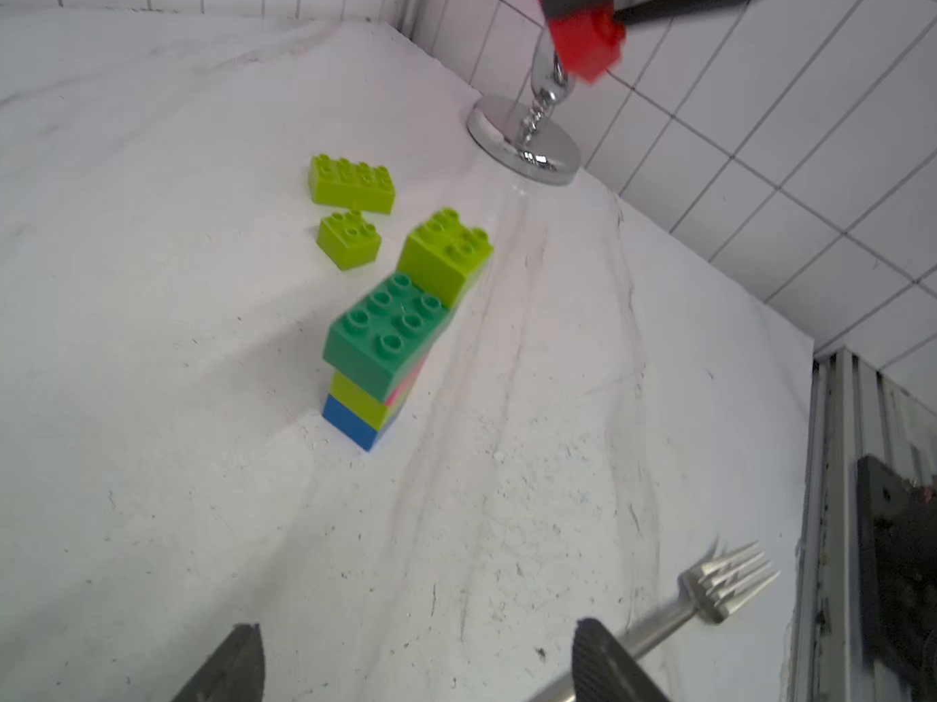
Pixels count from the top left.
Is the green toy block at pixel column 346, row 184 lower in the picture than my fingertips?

No.

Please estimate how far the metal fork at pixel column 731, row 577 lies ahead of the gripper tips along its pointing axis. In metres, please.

I'd say 0.133 m.

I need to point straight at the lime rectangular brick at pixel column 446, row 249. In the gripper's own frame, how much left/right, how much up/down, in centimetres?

Go 1.7 cm right and 4.6 cm up.

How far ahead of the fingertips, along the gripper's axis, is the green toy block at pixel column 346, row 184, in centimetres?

Looks like 31.2 cm.

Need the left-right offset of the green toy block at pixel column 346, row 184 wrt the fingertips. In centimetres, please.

About 4.6 cm left, I think.

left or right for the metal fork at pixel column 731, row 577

Right, that's it.

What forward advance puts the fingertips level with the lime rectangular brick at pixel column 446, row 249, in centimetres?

Roughly 13.8 cm.

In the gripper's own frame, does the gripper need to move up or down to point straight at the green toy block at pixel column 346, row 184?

It's up.

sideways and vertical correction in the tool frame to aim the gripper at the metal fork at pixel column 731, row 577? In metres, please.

Go 0.194 m right and 0.136 m down.

